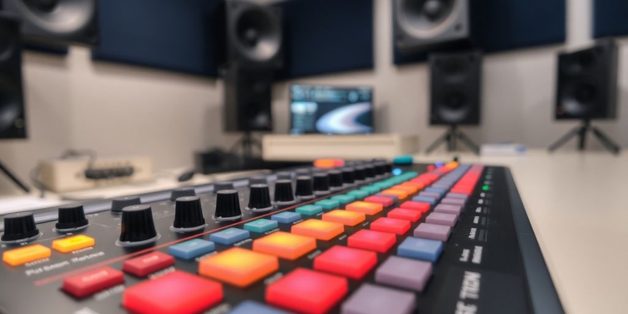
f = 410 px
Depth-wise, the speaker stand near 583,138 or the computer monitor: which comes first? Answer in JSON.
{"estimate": "speaker stand"}
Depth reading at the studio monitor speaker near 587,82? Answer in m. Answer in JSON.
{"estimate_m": 1.74}
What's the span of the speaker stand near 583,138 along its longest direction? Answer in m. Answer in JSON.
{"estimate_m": 0.30}
